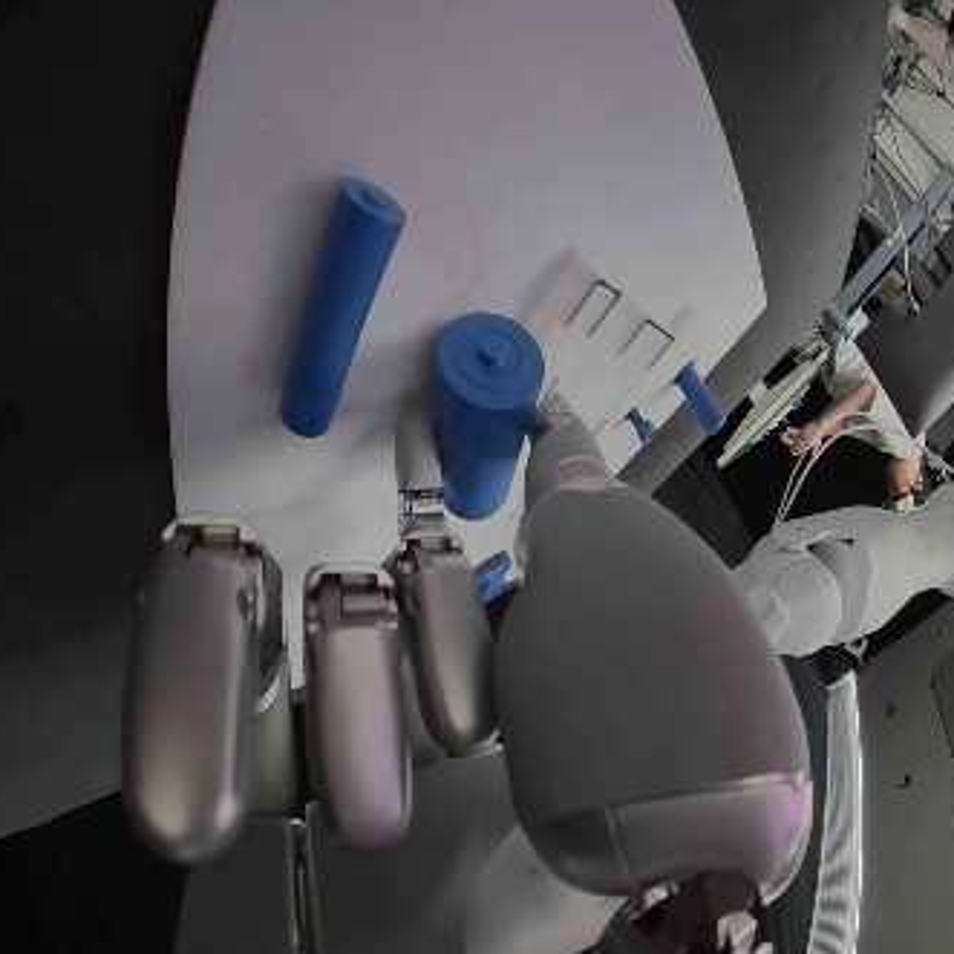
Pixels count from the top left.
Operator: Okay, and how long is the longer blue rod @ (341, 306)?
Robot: 4.9 cm
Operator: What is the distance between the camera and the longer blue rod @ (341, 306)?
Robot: 6.7 cm
